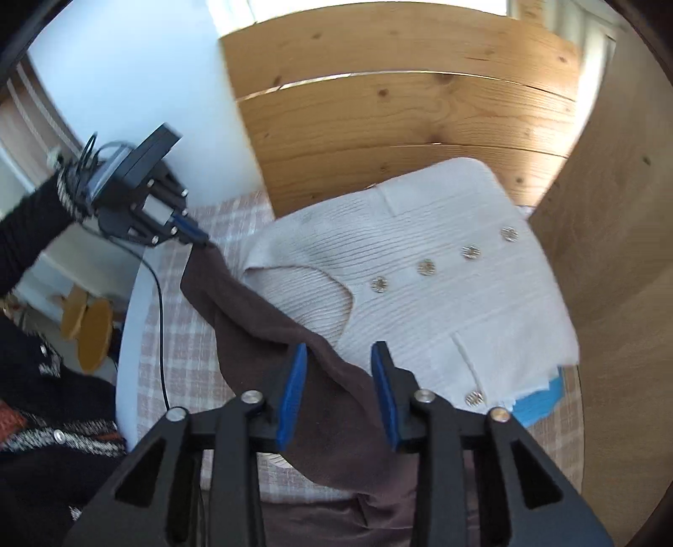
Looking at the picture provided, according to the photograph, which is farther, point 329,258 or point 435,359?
point 329,258

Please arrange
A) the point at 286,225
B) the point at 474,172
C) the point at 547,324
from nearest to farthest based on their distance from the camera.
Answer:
the point at 547,324
the point at 474,172
the point at 286,225

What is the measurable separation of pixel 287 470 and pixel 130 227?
1.075 feet

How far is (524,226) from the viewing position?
17.5cm

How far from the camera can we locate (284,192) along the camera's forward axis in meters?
0.341

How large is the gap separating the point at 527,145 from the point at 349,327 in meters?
0.348

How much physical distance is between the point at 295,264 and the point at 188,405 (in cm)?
26.0

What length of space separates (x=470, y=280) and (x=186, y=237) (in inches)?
11.27

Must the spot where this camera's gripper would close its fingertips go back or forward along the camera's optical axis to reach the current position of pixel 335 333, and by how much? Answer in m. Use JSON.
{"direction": "forward", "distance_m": 0.083}

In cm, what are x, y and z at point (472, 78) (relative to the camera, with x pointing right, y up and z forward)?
(15.9, 23.8, 20.4)

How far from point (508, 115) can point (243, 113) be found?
33.7cm

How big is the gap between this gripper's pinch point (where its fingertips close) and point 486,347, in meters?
0.110

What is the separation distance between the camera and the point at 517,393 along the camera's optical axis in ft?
0.470

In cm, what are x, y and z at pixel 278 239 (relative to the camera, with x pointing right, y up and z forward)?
(-6.1, 4.2, 26.2)

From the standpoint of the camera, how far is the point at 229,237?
39.4 cm

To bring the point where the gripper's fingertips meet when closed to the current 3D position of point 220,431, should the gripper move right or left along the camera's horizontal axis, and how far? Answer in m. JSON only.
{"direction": "left", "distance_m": 0.033}

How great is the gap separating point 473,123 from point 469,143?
29 mm

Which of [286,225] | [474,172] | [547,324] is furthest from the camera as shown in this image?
[286,225]

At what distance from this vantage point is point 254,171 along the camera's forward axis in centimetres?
39.3

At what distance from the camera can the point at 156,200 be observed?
0.222 m

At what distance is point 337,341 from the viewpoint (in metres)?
0.206

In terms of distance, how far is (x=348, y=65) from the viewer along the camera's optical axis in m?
0.212

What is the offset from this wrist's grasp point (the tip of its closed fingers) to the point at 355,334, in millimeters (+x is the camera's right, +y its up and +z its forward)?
(13, -5, 69)

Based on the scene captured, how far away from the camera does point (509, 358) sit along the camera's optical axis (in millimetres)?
151

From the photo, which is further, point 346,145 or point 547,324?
point 346,145

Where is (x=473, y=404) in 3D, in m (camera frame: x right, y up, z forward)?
(0.095, -0.087, 0.147)
